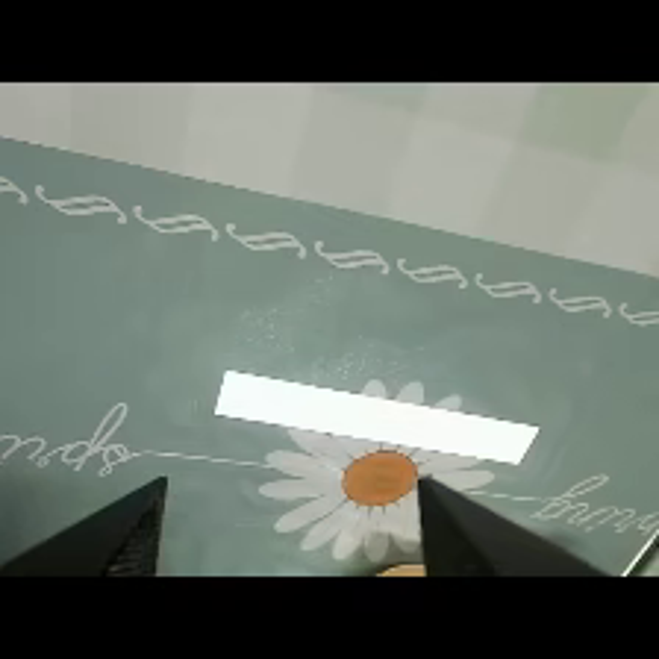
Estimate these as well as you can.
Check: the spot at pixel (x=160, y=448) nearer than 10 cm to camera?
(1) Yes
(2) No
(2) No

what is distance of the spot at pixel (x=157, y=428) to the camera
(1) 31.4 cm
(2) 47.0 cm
(1) 31.4 cm

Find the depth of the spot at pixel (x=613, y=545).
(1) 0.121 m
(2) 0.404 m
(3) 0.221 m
(2) 0.404 m

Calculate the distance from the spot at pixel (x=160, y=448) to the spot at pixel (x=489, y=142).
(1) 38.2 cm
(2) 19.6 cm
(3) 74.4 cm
(2) 19.6 cm

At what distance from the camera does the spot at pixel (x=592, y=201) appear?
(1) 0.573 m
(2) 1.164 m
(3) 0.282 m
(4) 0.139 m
(3) 0.282 m

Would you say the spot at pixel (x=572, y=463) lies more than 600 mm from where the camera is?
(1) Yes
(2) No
(2) No

